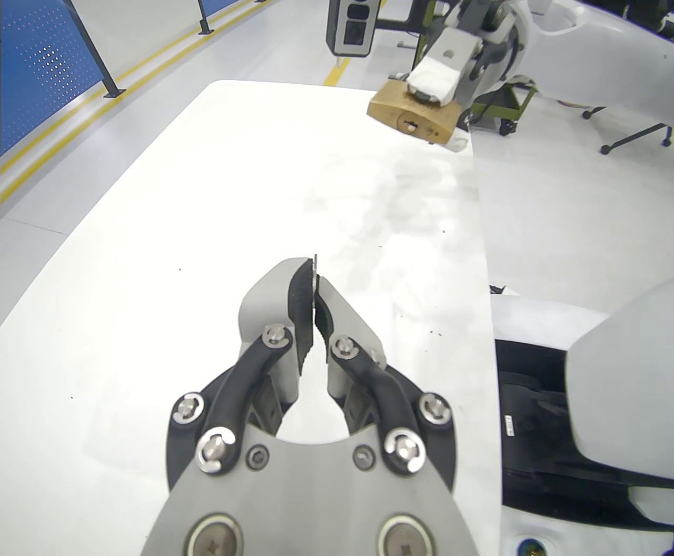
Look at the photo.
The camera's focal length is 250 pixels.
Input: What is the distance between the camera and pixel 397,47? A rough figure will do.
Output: 2.3 metres
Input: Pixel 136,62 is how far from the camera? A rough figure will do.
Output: 1.9 metres
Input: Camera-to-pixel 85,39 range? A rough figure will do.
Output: 1.5 metres
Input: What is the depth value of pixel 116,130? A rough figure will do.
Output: 1.6 metres
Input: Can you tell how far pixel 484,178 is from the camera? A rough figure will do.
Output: 1.3 metres
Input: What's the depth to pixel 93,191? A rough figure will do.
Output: 1.3 metres
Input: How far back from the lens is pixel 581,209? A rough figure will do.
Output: 1.2 metres
